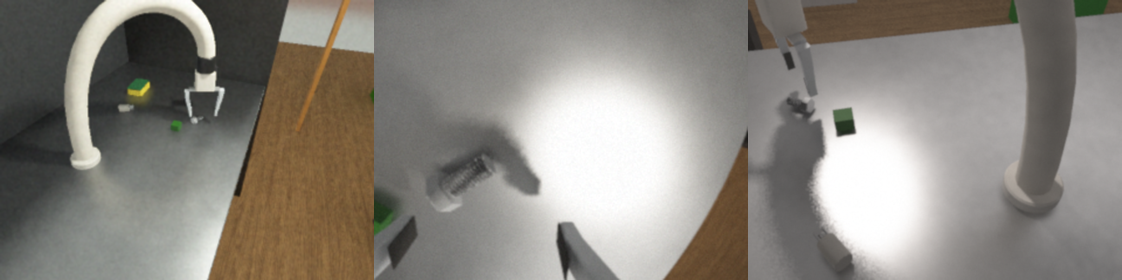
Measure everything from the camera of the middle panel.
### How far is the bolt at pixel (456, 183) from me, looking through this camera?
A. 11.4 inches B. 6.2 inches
B

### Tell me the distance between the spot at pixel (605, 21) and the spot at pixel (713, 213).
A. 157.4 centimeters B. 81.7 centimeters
A

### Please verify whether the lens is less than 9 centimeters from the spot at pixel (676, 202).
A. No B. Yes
A

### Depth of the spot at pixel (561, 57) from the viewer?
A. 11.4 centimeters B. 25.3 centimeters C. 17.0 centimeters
C

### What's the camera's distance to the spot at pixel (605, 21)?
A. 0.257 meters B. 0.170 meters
B

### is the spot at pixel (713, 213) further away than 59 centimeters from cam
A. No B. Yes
B

